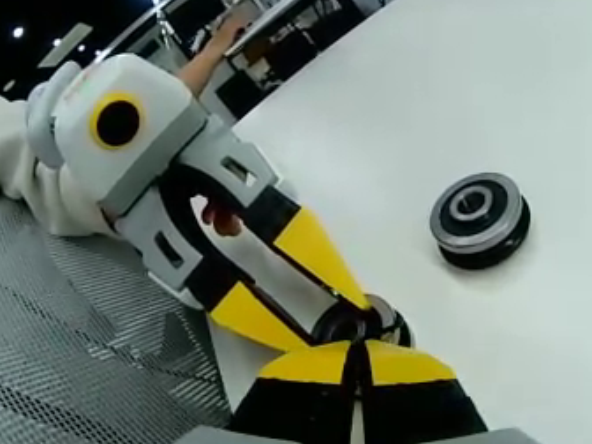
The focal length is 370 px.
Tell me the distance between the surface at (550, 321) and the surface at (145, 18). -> Looks like 576.8 centimetres.
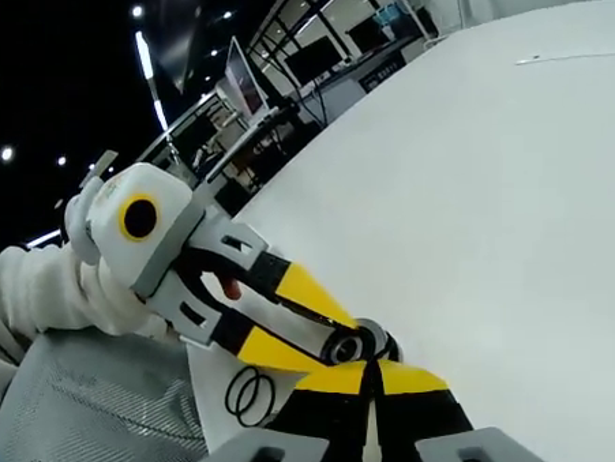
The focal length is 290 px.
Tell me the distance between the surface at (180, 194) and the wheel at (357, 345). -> Looks like 12.2 centimetres.
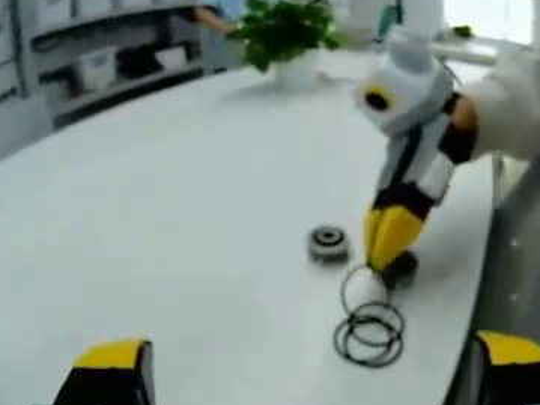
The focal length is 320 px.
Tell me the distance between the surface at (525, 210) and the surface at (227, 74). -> Looks like 134.1 centimetres.
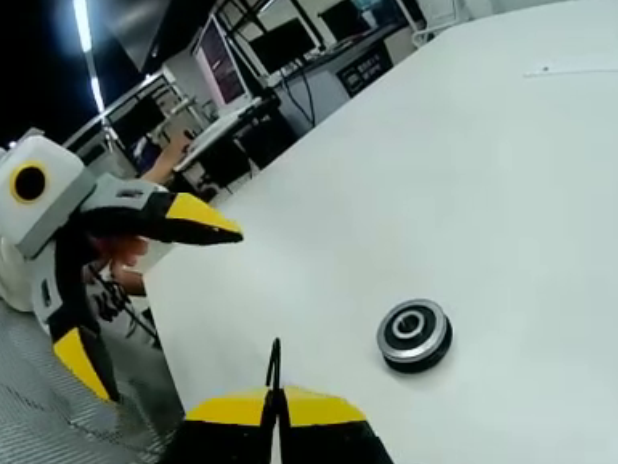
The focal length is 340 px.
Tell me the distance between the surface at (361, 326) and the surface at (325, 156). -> Looks like 36.7 centimetres.
